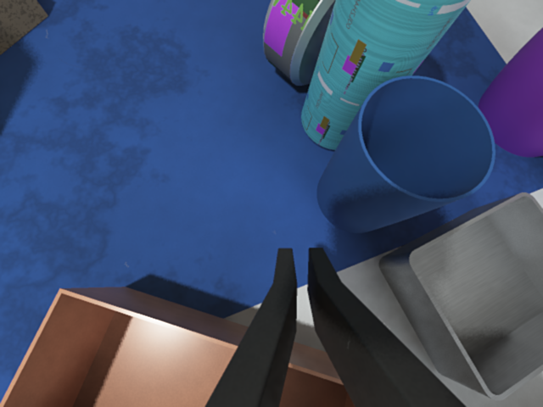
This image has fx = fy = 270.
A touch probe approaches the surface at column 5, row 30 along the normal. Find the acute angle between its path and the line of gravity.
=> Approx. 90°.
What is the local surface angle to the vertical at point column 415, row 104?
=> Approx. 1°.
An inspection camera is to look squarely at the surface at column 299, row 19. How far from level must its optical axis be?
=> Approx. 34°.
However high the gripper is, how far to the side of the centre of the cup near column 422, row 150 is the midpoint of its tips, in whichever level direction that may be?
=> Approx. 8 cm.
